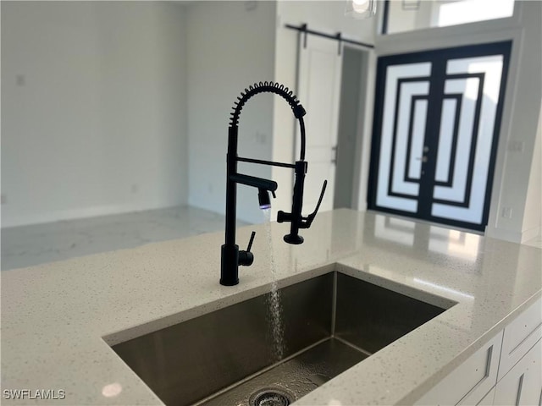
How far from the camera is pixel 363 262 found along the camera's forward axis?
1339mm

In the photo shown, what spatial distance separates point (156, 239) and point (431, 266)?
3718mm

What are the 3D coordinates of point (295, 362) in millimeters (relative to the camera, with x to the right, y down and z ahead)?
(71, 471, 1212)

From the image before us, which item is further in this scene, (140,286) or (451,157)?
(451,157)

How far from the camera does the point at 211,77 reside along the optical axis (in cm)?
569

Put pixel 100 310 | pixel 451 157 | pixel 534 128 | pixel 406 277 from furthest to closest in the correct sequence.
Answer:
pixel 451 157
pixel 534 128
pixel 406 277
pixel 100 310

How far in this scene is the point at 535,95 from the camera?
4.50m

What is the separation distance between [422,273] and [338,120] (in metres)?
4.78

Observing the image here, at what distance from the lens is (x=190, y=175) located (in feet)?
21.1

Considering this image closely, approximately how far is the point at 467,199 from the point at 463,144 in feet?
2.31

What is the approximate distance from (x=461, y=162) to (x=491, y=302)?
15.4 ft

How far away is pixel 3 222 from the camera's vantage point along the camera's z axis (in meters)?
4.86

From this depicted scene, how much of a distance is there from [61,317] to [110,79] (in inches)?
206

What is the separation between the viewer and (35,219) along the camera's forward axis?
5.11 metres

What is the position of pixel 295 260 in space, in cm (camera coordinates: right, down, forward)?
(8, 19, 134)

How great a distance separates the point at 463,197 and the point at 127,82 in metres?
4.74

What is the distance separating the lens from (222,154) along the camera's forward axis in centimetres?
575

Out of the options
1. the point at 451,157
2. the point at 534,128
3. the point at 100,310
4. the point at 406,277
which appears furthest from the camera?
the point at 451,157

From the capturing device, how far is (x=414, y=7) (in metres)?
5.63

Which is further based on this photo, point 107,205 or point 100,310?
point 107,205

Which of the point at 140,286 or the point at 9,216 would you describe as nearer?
the point at 140,286

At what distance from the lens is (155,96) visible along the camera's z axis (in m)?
5.93

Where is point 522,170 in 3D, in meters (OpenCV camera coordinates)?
(2.84, -0.37, 4.64)
